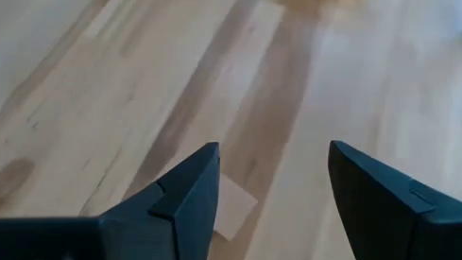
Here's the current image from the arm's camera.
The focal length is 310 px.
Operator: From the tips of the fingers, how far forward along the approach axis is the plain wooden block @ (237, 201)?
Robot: 7.7 cm
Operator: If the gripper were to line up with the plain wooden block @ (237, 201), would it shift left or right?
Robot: left
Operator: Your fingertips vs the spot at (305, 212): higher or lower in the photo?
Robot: higher
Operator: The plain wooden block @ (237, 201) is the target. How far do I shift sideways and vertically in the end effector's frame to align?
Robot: left: 1.9 cm; down: 8.2 cm
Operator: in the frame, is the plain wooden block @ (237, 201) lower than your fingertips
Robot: yes
